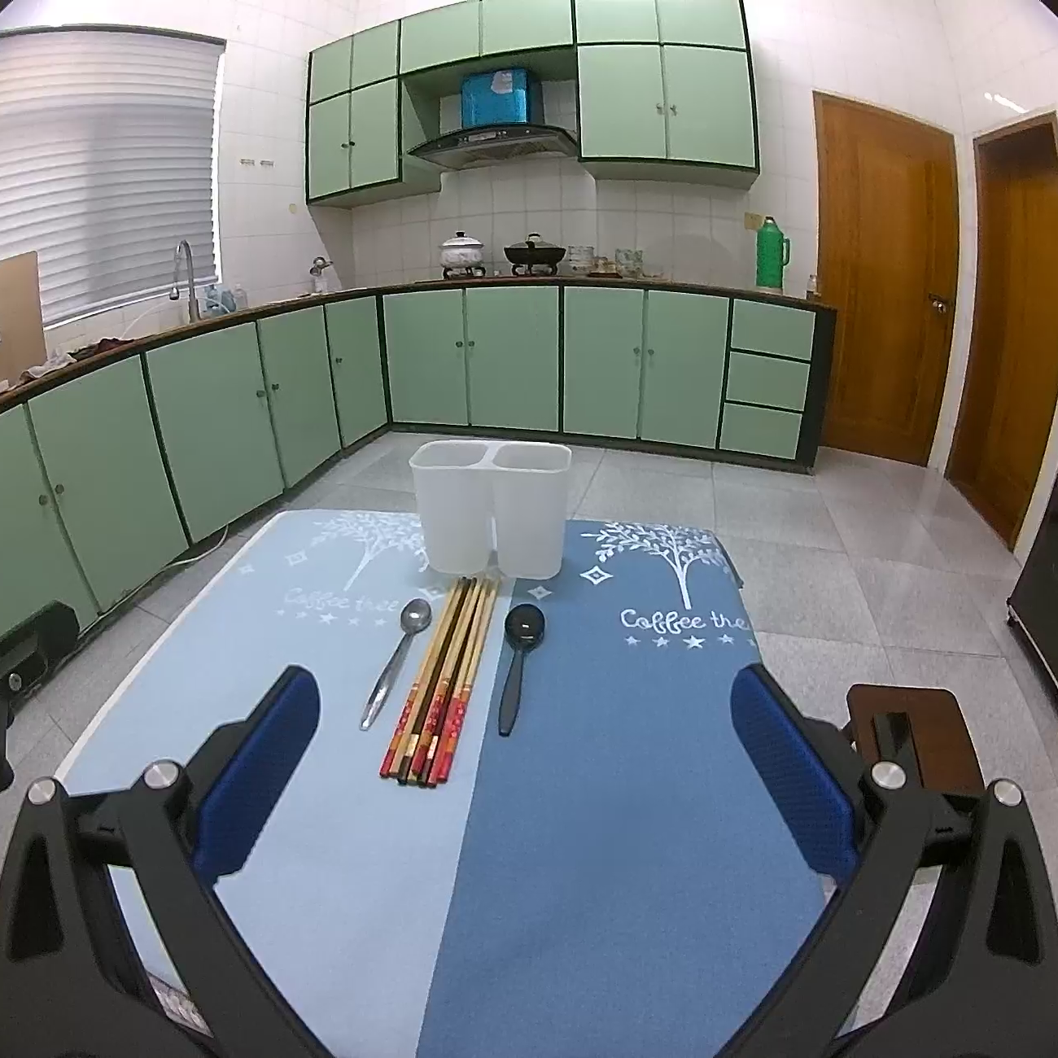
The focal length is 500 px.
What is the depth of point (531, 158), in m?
2.132
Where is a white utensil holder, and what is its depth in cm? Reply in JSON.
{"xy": [472, 487], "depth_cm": 46.3}
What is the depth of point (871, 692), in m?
0.659
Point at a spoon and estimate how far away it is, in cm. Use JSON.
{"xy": [417, 611], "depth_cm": 45.2}
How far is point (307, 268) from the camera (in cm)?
234.6
